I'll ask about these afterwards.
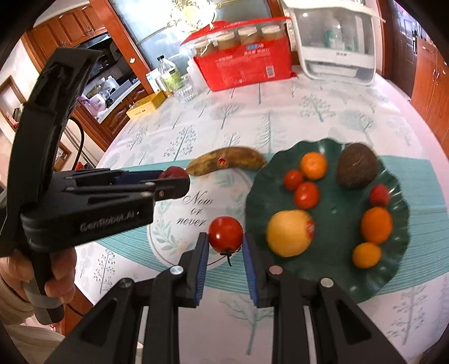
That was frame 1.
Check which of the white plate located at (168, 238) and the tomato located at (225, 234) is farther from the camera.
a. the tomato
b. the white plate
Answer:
b
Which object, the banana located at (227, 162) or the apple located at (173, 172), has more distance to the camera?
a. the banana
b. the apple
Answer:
a
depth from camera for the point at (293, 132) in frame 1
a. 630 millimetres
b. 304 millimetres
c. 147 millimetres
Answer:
b
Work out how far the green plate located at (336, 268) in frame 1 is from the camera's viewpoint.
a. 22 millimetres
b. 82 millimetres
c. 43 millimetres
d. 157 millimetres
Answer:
d
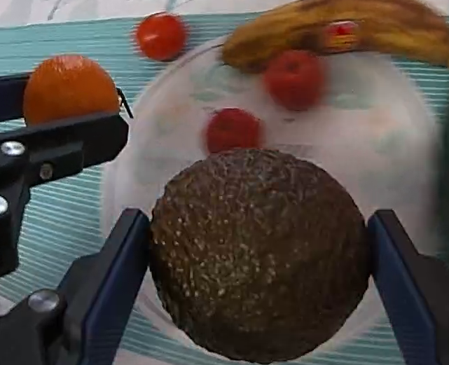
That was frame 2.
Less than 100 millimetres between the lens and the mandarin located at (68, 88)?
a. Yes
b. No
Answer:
b
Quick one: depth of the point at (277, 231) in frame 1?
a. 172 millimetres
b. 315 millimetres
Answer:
a
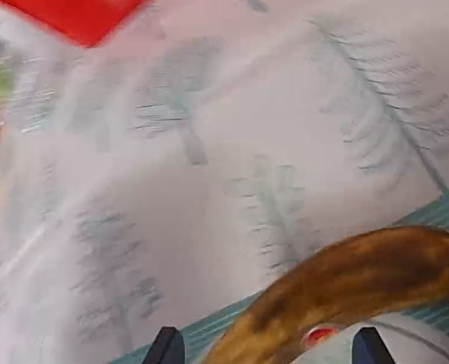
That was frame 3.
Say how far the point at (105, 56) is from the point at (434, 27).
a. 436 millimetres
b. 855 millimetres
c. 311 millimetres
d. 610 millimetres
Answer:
c
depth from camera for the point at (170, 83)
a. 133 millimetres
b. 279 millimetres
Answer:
b
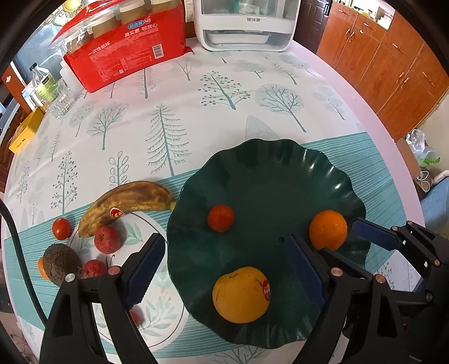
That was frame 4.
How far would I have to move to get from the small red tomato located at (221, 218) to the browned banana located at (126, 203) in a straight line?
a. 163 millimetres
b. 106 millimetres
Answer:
b
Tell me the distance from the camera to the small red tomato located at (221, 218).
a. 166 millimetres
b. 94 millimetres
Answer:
a
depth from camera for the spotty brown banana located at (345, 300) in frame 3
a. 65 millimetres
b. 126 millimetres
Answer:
b
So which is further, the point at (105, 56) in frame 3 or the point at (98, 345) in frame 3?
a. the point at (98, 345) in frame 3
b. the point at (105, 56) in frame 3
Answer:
b
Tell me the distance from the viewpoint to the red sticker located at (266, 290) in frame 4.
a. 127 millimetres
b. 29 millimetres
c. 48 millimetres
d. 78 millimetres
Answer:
a
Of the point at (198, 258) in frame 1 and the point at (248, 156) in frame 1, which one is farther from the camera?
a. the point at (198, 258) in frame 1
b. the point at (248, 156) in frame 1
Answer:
b
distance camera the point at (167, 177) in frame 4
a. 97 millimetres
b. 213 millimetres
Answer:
b
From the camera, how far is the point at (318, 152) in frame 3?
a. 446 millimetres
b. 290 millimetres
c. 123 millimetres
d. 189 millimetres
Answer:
d
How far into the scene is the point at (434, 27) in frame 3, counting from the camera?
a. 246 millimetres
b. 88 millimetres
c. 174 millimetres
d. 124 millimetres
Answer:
c
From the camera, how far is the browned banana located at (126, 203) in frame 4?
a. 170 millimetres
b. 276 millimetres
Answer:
a
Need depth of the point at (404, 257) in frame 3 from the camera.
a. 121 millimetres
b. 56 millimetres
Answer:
a
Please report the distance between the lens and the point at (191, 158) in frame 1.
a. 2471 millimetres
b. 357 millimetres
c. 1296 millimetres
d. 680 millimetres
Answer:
b
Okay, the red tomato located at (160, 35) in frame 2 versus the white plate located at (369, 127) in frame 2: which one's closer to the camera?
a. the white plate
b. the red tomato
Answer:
a
